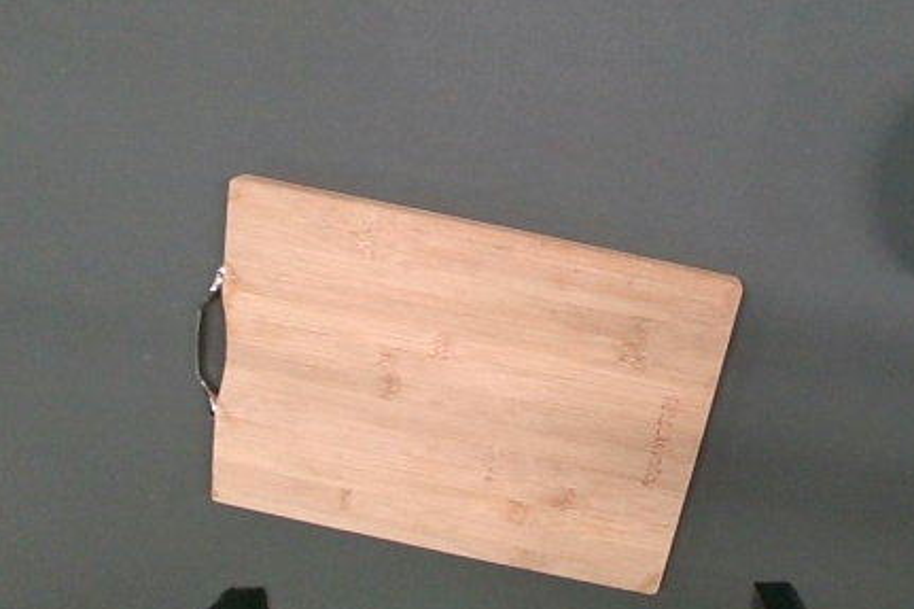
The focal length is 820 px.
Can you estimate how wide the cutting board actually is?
32.4 centimetres
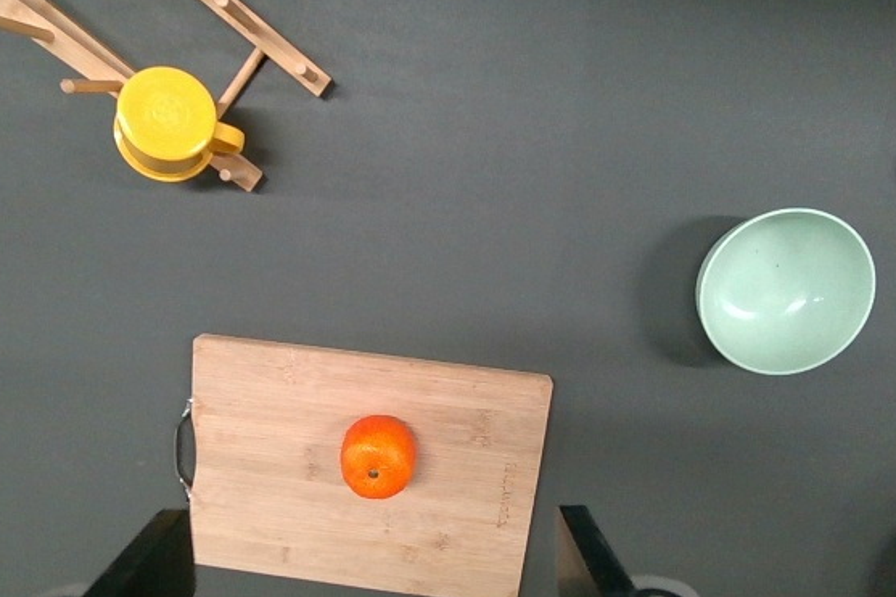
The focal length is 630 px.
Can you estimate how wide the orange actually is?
6.4 centimetres
